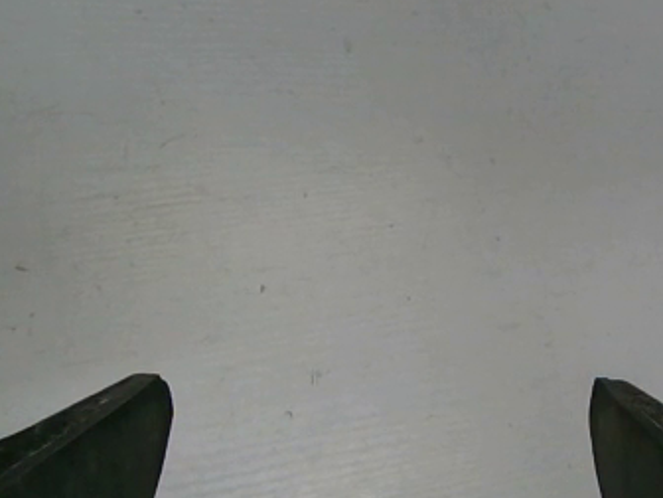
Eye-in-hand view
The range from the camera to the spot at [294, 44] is 355 mm.
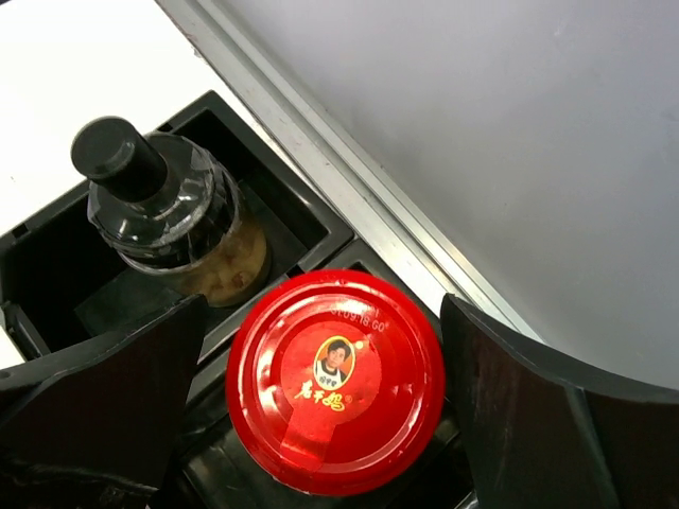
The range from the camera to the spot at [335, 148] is 326 mm.
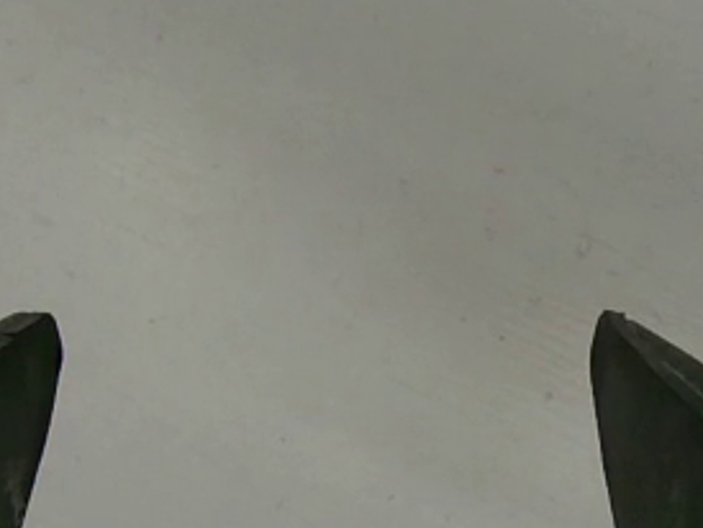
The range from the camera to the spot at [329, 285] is 346 mm.
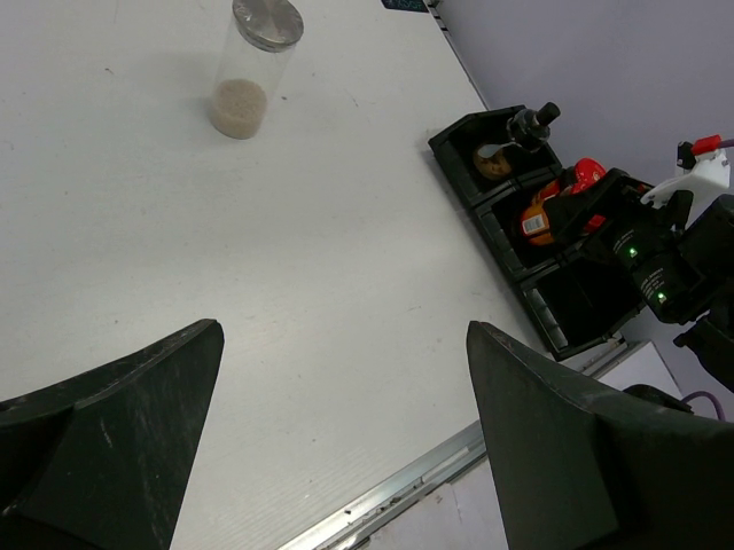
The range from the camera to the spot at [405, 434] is 496 mm.
